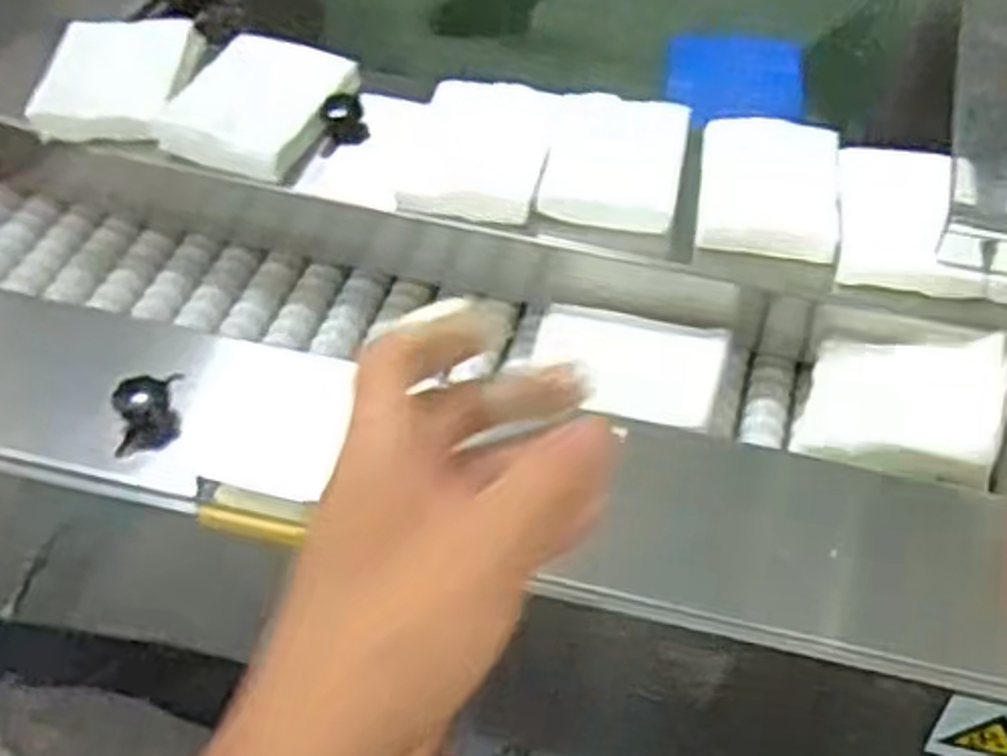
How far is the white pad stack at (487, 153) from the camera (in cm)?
63.7
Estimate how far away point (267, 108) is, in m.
0.646
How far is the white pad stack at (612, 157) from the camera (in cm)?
62.8
